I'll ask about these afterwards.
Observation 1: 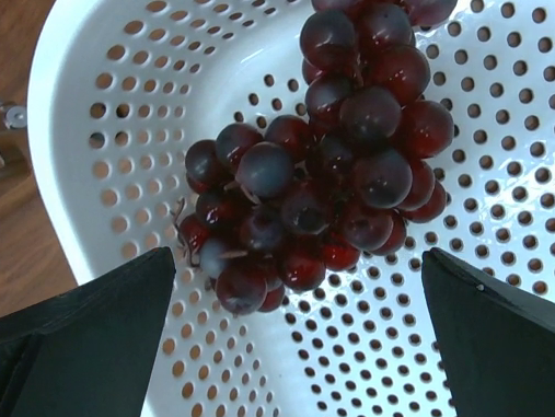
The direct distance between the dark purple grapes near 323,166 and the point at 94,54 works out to 90mm.
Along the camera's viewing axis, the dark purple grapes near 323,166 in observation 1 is 155mm out.
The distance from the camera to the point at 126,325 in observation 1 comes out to 113mm.
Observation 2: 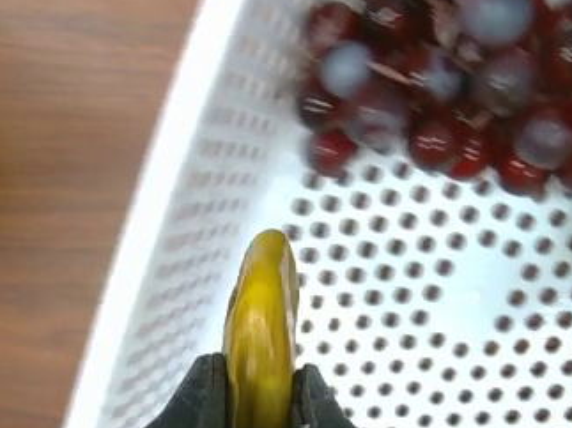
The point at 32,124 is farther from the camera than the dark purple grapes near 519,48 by 105mm.
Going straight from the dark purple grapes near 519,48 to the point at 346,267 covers 117mm.
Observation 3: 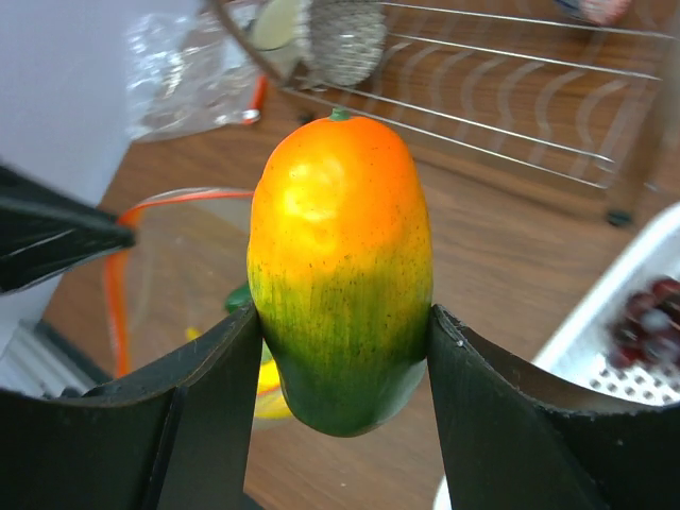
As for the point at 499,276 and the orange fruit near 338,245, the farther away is the point at 499,276.
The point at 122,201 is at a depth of 686mm.
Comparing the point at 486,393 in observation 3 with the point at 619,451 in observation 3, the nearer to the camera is the point at 619,451 in observation 3.
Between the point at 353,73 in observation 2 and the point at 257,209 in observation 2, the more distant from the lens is the point at 257,209 in observation 2.
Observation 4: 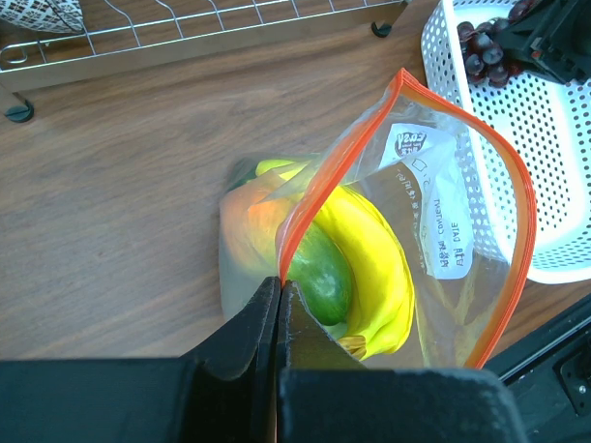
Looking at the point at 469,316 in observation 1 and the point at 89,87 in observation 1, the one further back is the point at 89,87 in observation 1.
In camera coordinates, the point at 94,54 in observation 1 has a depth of 154mm.
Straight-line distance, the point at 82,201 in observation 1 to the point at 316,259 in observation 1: 95mm.
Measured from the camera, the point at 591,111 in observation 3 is 410mm away.
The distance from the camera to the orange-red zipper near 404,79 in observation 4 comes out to 179mm.
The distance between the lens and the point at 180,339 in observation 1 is 204mm.
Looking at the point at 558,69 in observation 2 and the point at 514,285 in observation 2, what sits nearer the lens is the point at 558,69 in observation 2.
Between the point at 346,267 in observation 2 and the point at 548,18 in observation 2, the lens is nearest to the point at 548,18 in observation 2.
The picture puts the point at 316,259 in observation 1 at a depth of 168mm.
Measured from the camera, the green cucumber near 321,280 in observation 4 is 258mm away.
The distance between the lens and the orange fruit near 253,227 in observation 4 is 259mm.
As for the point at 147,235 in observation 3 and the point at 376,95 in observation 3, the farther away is the point at 376,95 in observation 3.
